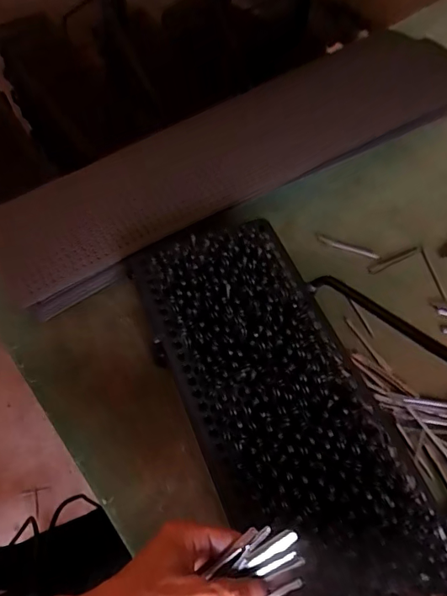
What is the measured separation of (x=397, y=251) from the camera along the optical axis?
573mm

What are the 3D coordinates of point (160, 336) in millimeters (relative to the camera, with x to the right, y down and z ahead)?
(-59, 36, 412)

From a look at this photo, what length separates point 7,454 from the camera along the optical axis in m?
0.959

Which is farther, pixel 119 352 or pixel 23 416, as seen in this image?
pixel 23 416

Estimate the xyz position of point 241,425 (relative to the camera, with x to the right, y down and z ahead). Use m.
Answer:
(0.011, 0.099, 0.361)

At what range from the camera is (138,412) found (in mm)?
440

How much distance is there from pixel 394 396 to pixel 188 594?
0.291 m

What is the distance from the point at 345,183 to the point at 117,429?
0.403 meters

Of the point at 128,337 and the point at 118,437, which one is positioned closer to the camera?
the point at 118,437

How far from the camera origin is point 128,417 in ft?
1.425

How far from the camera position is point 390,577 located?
32.2cm

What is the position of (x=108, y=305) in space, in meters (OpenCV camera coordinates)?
(-0.128, 0.010, 0.499)

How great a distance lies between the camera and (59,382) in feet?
1.439

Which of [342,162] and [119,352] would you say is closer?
[119,352]

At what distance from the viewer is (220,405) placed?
37.6cm

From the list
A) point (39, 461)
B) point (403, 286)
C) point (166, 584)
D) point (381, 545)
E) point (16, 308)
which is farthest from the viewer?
point (39, 461)

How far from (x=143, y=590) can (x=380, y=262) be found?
1.424ft

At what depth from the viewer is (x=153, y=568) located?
0.842 ft

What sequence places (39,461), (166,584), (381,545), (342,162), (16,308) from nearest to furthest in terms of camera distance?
1. (166,584)
2. (381,545)
3. (16,308)
4. (342,162)
5. (39,461)

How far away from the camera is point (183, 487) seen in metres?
0.415

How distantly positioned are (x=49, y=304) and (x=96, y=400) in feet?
0.376

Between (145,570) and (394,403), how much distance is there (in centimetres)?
29.6

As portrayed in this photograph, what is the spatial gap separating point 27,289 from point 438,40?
71.8 centimetres
